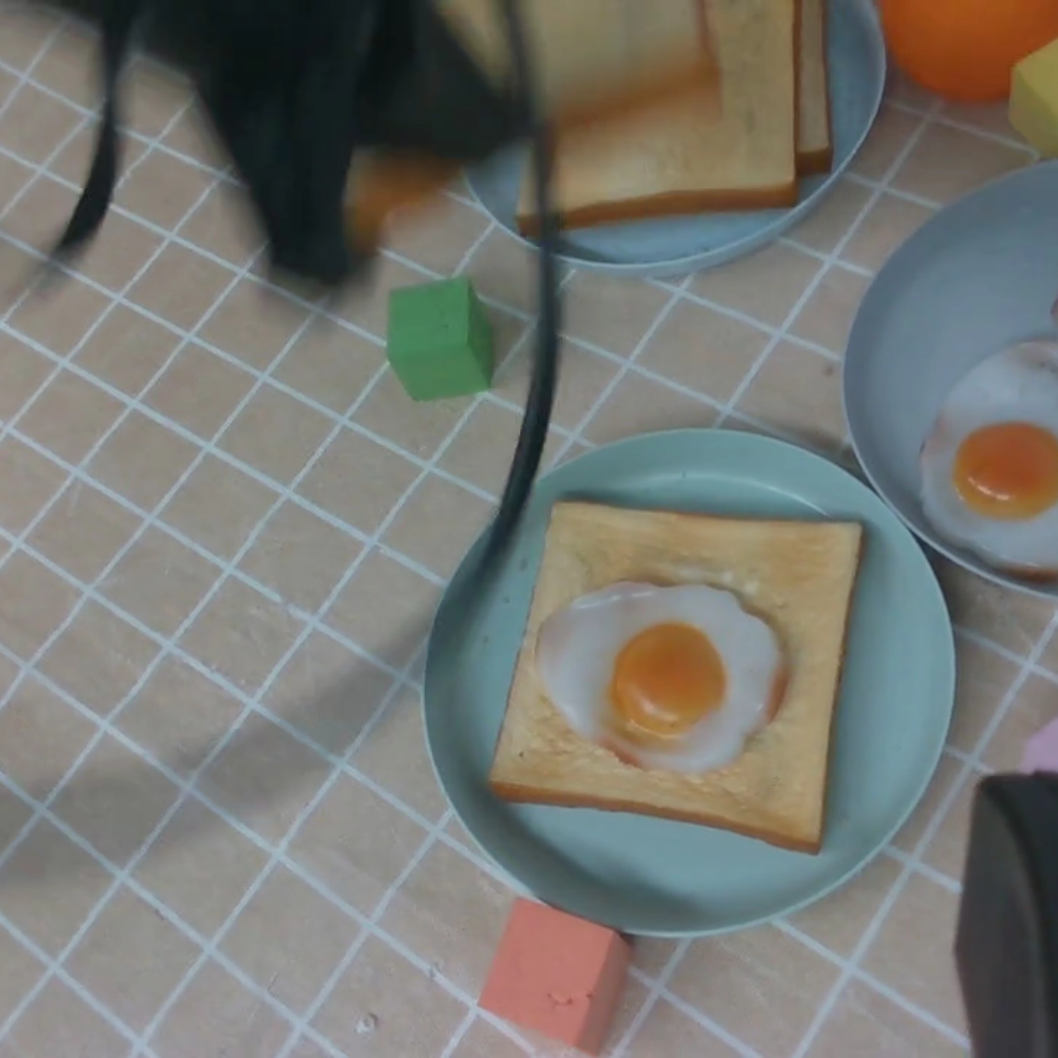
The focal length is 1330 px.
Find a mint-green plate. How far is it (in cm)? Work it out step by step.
Location: (669, 879)
Edges: (504, 870), (877, 497)
Apparent size = sqrt((877 - 504)^2 + (870 - 497)^2) = 528 px
Actual size: about 18.6 cm
Depth = focal length * actual size / apparent size = 1330 * 18.6 / 528 = 46.9 cm
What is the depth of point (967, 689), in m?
0.457
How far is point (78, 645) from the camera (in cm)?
56.1
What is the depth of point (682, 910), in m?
0.444
